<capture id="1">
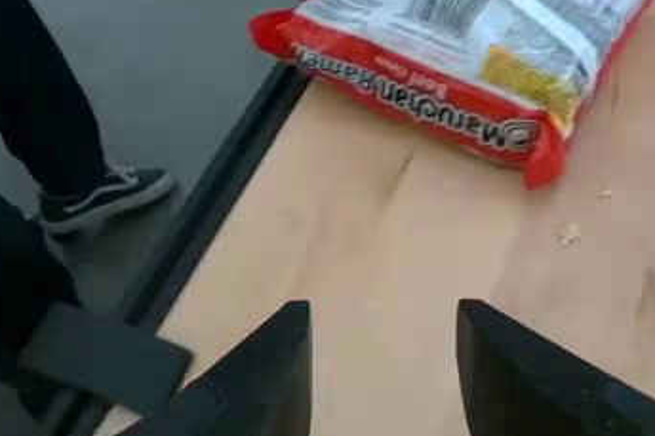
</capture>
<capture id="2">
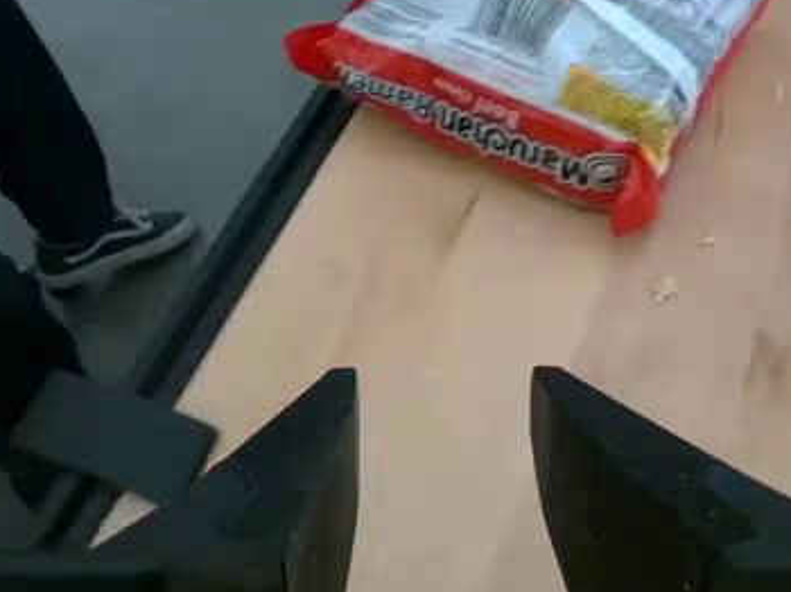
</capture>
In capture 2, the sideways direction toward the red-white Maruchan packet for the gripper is right.
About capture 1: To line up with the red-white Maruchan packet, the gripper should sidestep right.
